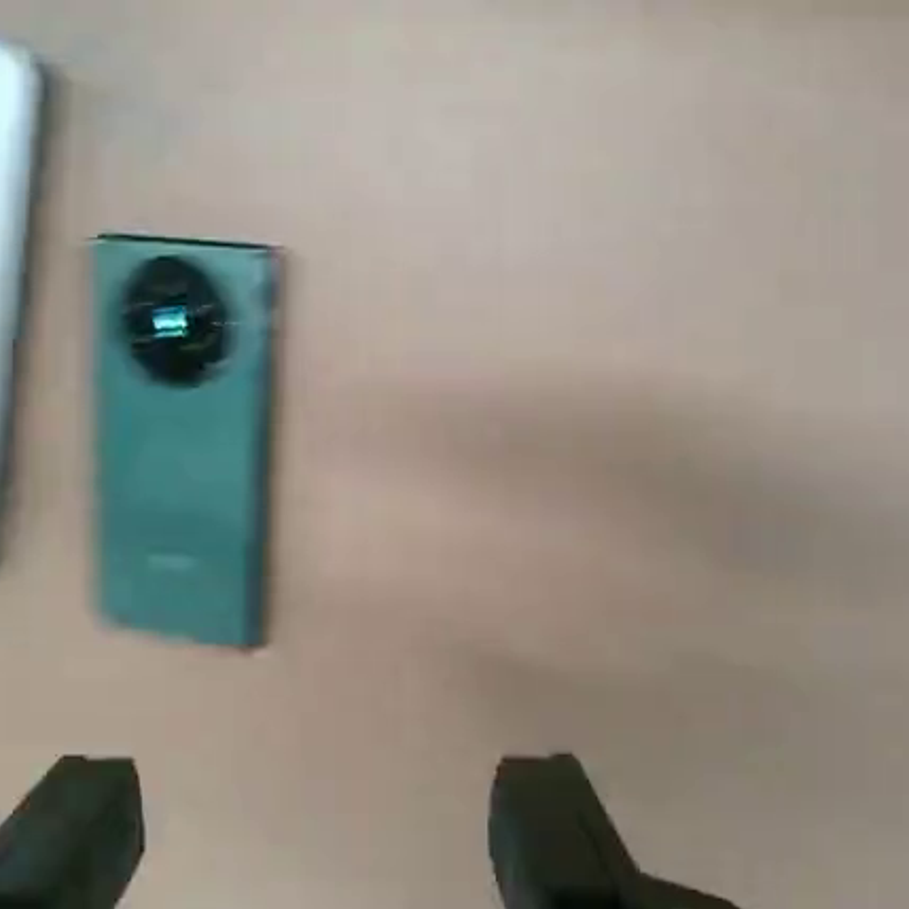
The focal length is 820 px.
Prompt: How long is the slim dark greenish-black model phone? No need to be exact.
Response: 153 millimetres

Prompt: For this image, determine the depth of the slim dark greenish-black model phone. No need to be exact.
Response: 298 millimetres

